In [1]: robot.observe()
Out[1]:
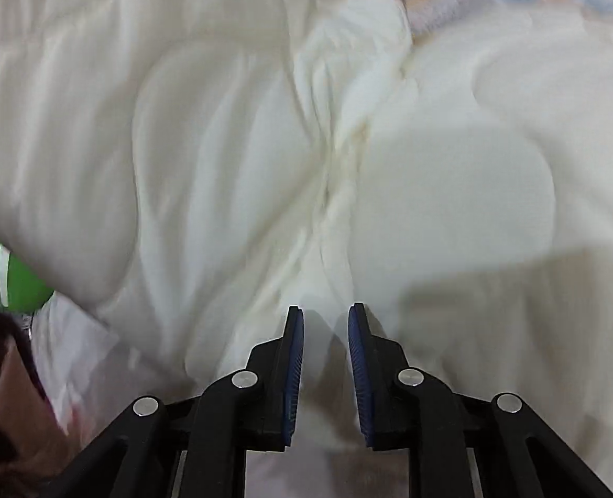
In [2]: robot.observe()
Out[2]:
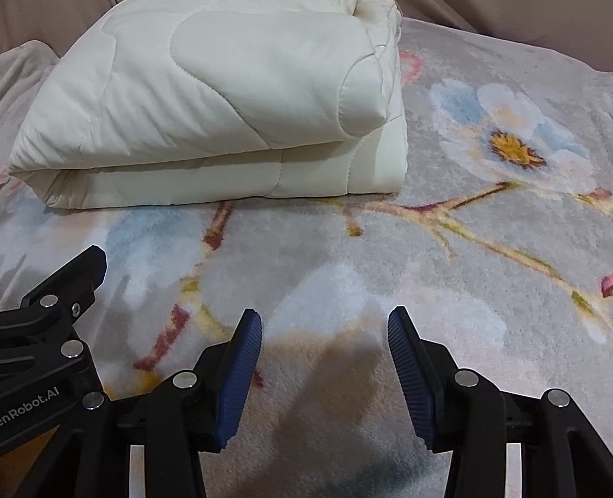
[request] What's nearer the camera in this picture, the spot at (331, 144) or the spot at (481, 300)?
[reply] the spot at (481, 300)
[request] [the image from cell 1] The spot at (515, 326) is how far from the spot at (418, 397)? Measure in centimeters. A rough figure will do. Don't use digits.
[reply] six centimetres
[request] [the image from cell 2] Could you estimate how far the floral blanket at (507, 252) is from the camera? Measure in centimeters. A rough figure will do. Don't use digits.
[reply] fifteen centimetres
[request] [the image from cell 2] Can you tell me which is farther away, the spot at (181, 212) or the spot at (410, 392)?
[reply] the spot at (181, 212)
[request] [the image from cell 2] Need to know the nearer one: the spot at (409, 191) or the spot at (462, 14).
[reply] the spot at (409, 191)
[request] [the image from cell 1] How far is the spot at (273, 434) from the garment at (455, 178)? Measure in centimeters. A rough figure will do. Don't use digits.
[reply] thirteen centimetres
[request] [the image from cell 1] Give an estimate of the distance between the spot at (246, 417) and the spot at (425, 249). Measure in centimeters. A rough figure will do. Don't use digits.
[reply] ten centimetres
